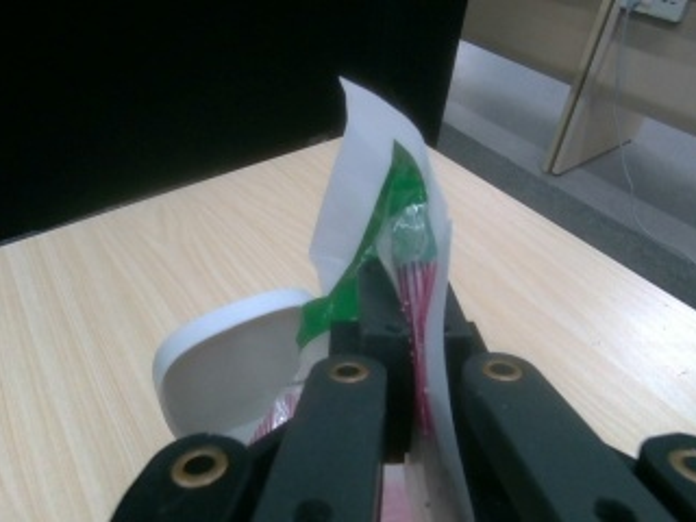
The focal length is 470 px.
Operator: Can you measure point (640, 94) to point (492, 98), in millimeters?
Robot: Roughly 869 millimeters.
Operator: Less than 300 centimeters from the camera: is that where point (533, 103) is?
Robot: Yep.
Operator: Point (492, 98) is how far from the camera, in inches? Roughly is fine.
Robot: Roughly 89 inches.
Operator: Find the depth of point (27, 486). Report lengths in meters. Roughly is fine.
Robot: It's about 0.30 meters away.
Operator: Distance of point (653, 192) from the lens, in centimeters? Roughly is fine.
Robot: Estimated at 173 centimeters.
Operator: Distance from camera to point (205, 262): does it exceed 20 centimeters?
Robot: Yep.
